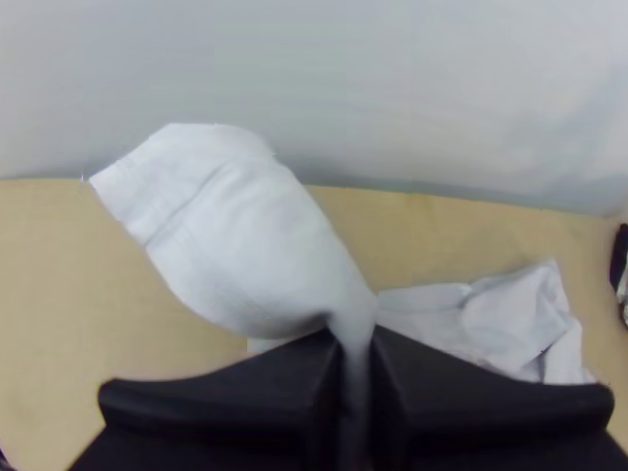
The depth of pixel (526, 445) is 3.9 centimeters.
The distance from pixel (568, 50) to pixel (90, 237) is 55.6 centimeters.
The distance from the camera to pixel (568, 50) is 28.4 centimeters.
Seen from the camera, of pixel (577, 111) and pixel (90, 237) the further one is pixel (577, 111).
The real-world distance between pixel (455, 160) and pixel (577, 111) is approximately 19.9 centimeters.
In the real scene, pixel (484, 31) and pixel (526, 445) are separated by 35.7 centimeters, point to point.
